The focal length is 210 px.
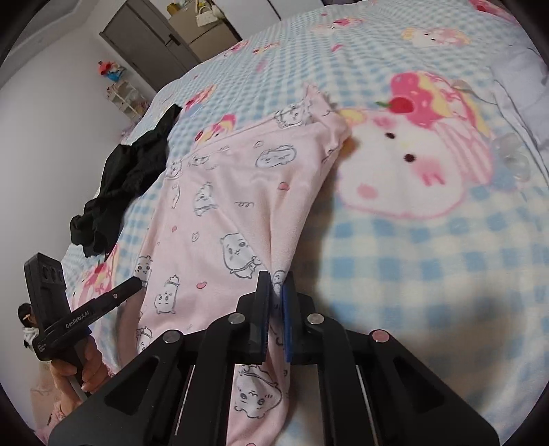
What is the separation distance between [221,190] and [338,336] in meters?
0.18

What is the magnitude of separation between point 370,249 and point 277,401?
0.11m

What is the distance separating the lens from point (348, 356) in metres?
0.06

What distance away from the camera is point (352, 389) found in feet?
0.15

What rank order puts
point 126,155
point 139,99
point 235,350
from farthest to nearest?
point 139,99 → point 126,155 → point 235,350

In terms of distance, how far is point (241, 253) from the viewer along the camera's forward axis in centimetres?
17.0

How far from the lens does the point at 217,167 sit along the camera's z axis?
24.2 cm

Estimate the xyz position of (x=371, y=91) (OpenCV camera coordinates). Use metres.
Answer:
(0.126, -0.169, 0.210)

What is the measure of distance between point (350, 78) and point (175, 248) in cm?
32.2

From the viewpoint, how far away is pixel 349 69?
0.25 metres

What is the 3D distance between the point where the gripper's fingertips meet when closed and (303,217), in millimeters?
49

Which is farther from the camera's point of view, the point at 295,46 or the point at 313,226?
the point at 295,46

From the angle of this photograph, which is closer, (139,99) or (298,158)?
(298,158)

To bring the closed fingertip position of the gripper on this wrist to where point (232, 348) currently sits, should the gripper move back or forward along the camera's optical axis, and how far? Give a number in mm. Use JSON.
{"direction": "back", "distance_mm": 60}

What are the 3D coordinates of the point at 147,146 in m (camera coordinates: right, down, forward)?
(-0.330, -0.201, 0.455)

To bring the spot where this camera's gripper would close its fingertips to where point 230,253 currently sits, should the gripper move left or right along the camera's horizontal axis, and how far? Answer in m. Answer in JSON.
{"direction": "left", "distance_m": 0.037}

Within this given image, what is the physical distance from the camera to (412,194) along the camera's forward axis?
13.0 centimetres

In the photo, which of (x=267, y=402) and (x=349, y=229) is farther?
(x=349, y=229)

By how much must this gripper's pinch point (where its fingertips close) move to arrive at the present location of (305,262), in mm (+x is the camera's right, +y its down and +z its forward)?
(21, -10, 12)

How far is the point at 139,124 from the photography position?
96.8cm

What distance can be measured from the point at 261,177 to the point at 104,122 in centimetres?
266.4

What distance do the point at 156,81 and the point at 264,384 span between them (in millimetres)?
3270

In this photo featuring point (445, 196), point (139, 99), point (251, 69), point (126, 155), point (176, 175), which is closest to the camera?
point (445, 196)

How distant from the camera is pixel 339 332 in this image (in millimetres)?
73

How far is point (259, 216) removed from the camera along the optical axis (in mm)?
171

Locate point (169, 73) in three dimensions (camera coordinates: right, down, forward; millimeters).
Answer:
(-1362, -1967, 2006)

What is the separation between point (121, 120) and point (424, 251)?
2.86 m
